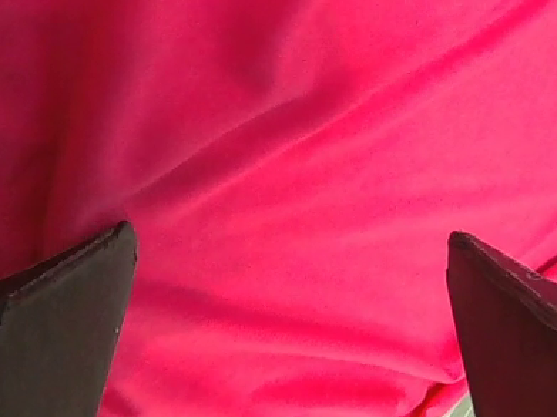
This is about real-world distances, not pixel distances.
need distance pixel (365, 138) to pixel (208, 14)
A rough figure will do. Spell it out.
Eighty-four millimetres
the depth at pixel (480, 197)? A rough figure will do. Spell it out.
Two hundred eighty-five millimetres
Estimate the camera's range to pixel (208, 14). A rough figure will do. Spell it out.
One hundred thirty-four millimetres
